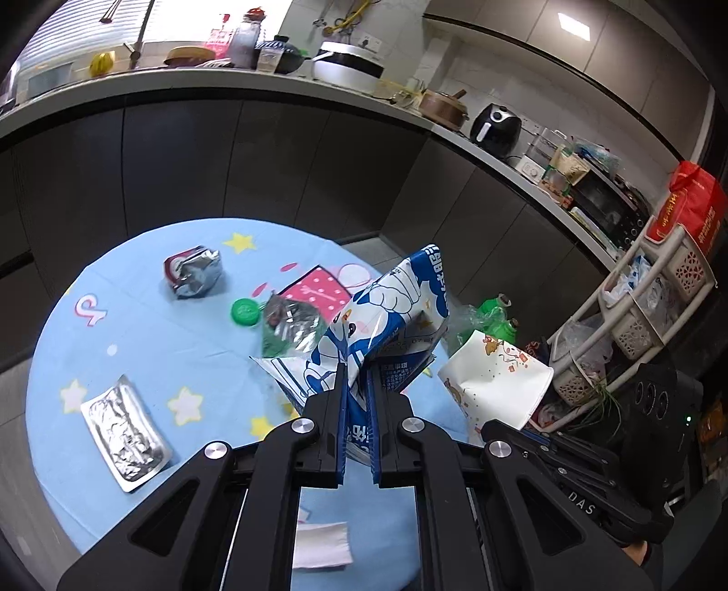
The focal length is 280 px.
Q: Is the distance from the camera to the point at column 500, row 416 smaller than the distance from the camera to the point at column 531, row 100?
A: yes
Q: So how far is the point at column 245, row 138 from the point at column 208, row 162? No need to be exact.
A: approx. 13 cm
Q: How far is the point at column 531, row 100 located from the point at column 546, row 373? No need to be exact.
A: approx. 195 cm
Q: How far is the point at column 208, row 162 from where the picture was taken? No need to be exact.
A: approx. 66 cm
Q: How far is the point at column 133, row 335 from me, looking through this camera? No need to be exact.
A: approx. 24 cm
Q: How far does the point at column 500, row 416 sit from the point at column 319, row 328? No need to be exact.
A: approx. 19 cm
